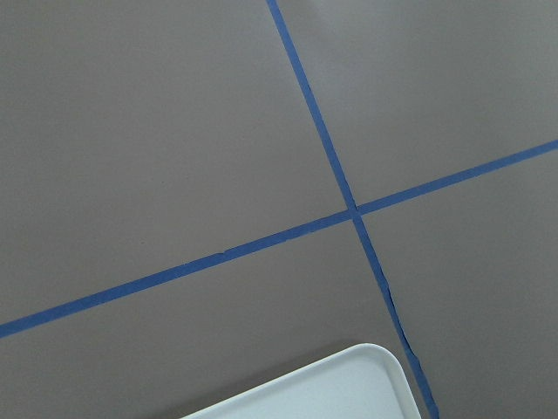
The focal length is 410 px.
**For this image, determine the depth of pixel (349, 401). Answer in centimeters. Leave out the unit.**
35.3

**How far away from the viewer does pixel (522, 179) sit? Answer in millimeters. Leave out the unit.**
438

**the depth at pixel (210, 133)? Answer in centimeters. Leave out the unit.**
38.9

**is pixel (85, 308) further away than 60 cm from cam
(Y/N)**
N

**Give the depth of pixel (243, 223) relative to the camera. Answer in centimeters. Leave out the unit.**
37.5

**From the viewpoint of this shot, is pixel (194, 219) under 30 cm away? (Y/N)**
N

